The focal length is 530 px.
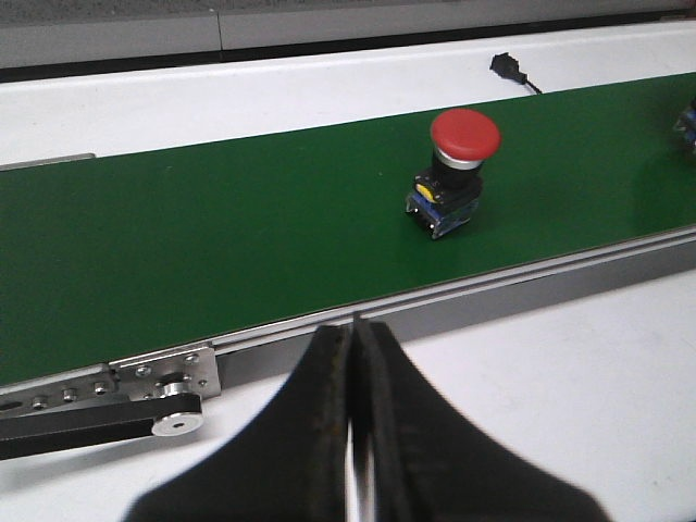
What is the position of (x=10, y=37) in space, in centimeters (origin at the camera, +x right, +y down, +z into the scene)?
(-29.5, -17.4, 46.7)

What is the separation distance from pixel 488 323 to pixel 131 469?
24.8 cm

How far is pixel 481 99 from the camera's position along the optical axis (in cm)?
53.8

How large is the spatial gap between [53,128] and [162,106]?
0.301 ft

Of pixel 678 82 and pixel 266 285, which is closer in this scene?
pixel 266 285

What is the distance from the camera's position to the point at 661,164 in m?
0.40

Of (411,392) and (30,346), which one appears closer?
(411,392)

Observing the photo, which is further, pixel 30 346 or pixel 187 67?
pixel 187 67

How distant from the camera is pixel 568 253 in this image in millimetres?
341

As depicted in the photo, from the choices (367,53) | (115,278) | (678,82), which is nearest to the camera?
(115,278)

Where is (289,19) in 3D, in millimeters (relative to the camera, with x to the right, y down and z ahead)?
(-58, -215, 528)

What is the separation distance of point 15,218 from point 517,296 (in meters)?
0.34

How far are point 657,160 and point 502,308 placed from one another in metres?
0.16

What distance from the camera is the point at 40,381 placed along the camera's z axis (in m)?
0.26

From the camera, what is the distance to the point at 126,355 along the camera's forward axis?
0.904ft

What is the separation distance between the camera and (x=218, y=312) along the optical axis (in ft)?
0.97

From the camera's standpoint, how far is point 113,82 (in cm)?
50.5

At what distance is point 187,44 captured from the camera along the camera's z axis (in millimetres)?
521

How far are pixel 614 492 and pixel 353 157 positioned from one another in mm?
267

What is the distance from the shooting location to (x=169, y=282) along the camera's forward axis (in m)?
0.30

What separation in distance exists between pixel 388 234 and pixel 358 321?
21.9 cm

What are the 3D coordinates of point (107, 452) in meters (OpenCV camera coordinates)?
(-0.140, 0.125, 0.312)

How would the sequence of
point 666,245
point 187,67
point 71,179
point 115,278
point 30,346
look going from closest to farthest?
point 30,346, point 115,278, point 71,179, point 666,245, point 187,67
